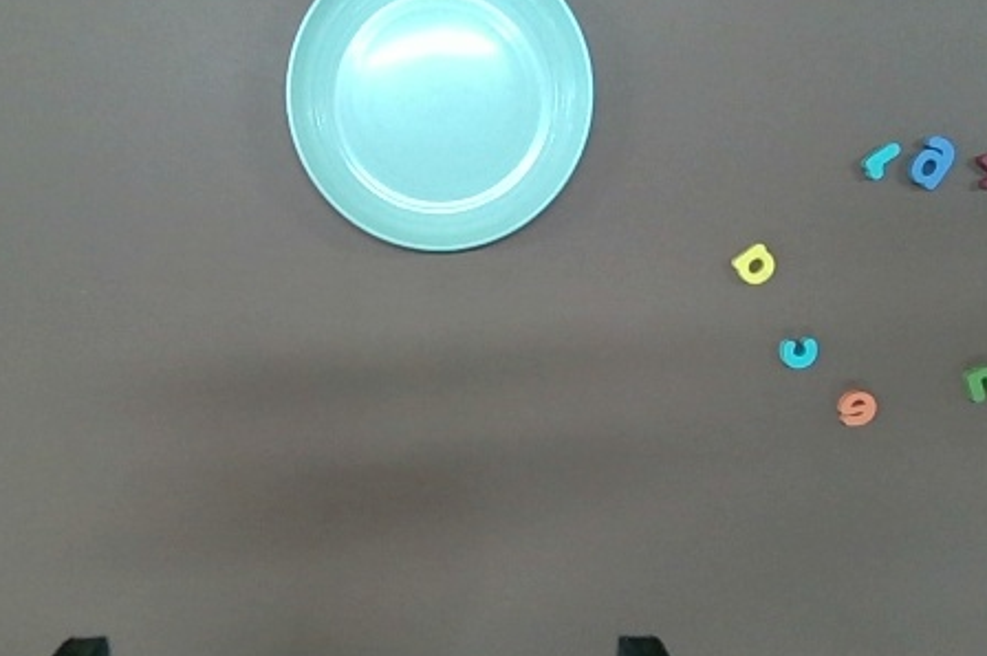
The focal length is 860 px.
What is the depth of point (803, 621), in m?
0.660
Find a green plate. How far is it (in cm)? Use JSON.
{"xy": [441, 93], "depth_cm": 56.7}
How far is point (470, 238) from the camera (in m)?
0.574
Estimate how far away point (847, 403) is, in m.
0.622
